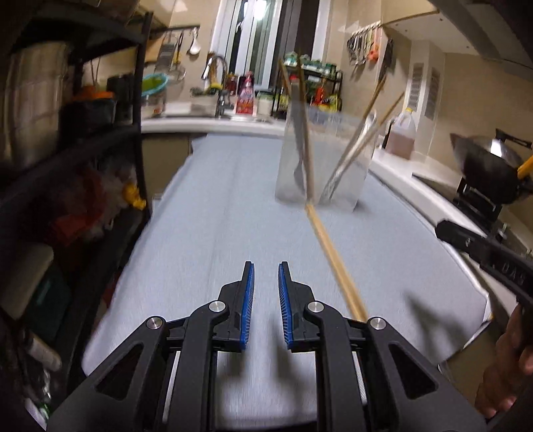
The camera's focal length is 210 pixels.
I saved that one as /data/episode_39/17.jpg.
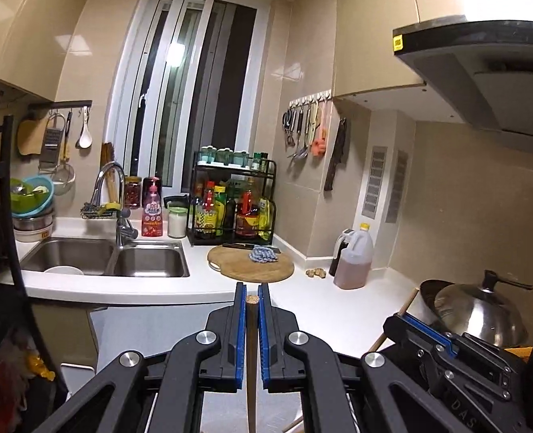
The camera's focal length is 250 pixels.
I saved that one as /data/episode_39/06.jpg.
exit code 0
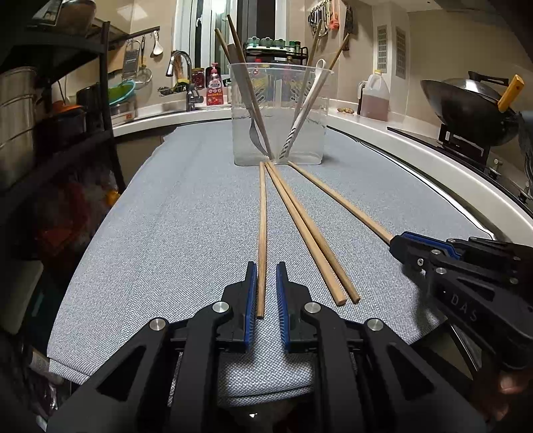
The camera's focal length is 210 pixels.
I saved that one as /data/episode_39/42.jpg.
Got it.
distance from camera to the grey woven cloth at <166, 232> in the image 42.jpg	16 cm
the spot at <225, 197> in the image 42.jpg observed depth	22 cm
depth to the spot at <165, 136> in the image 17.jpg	70 cm
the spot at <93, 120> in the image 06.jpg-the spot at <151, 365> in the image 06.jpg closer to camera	The spot at <151, 365> in the image 06.jpg
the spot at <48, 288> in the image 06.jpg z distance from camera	49 cm
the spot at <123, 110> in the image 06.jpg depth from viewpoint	104 cm
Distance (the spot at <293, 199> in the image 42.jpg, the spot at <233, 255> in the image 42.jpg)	10 cm
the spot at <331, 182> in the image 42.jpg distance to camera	25 cm
